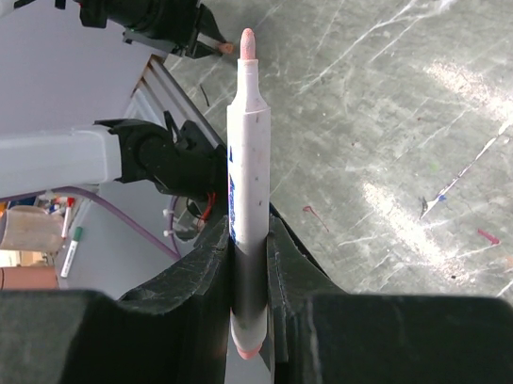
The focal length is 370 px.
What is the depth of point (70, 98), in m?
0.643
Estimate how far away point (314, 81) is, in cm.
41.6
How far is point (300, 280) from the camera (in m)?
0.083
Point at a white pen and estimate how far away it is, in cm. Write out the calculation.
Pixel: (249, 112)
Edges: (228, 194), (269, 194)
Span in pixels = 269 - 228 = 41 px
Physical span ≈ 1.2 cm
Distance = focal length × physical span / span in pixels = 370 × 1.2 / 41 = 10.8 cm
